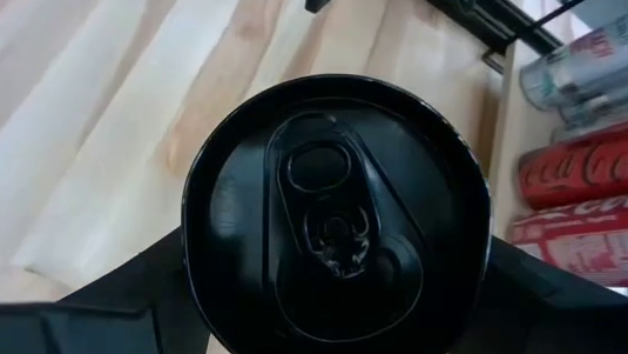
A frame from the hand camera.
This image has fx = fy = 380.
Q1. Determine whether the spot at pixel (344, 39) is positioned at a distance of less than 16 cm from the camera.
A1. No

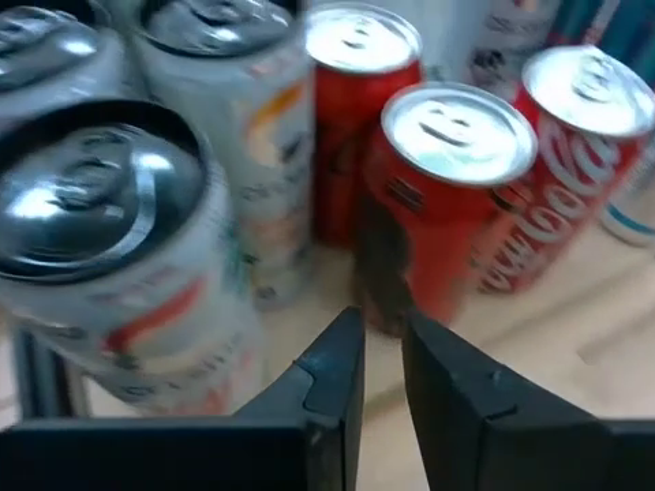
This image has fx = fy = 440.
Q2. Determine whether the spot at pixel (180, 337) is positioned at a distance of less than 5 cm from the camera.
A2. No

